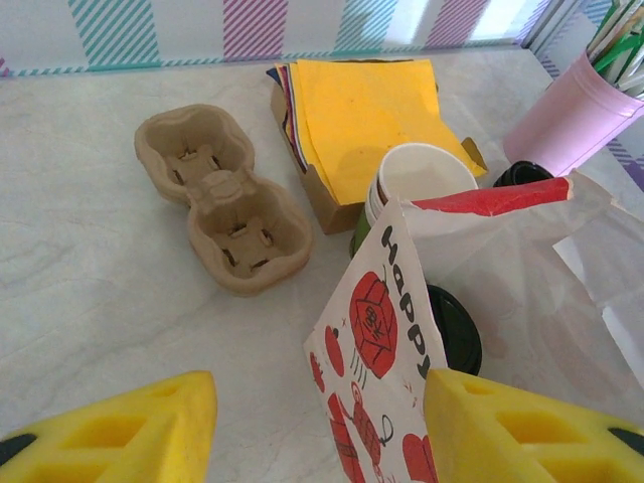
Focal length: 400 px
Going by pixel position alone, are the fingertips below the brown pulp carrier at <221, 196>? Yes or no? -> yes
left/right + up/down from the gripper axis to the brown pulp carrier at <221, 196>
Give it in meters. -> 0.089 to the left, 0.053 down
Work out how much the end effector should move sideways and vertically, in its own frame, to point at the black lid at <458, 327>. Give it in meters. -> 0.104 to the right, 0.110 down
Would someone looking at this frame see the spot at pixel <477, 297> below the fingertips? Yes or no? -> no
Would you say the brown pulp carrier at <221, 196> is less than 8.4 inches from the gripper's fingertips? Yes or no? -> no
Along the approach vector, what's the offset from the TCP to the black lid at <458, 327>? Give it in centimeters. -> 16.4
